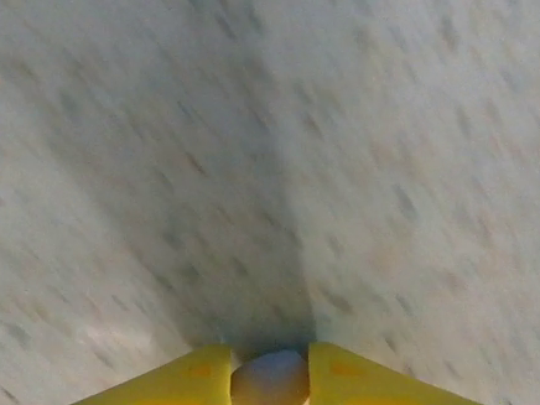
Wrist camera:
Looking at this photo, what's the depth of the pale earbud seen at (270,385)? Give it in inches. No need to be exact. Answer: 3 in
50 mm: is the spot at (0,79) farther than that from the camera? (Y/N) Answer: Y
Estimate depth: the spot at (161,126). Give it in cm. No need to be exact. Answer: 8 cm
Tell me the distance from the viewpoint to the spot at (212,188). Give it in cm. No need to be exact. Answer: 8 cm
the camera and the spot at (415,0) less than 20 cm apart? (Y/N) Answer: Y
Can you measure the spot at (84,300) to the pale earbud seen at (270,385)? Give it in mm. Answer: 38 mm
